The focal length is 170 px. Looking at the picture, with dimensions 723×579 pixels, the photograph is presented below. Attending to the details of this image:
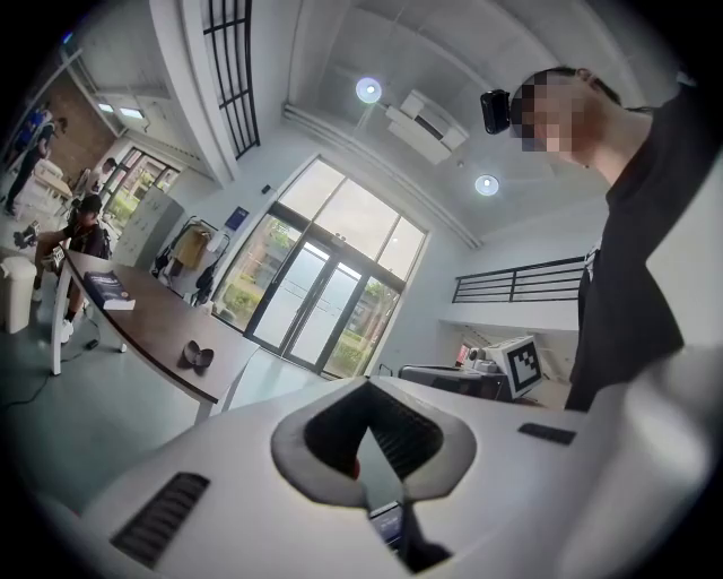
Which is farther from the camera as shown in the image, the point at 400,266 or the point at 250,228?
the point at 400,266

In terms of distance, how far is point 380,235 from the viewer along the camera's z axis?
404.3 centimetres

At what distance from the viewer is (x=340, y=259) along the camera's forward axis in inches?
144.17

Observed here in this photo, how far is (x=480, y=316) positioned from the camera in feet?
10.59

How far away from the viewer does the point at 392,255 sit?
4120 millimetres

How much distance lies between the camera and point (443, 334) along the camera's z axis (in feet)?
13.39

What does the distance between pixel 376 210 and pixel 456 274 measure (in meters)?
2.75

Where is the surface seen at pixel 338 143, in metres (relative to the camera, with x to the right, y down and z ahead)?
(-0.631, -3.487, 3.255)

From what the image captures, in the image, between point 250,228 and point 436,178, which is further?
point 436,178

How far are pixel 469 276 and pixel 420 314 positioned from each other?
5.513 ft

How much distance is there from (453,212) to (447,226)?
428 mm

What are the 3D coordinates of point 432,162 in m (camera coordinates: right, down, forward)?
(1.540, -2.977, 3.248)

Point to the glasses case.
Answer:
(199, 357)

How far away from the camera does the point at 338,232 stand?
369.4 centimetres

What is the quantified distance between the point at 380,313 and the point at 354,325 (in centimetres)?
66.2

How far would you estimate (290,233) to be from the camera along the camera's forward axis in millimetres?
3371

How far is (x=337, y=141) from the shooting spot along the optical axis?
10.612ft
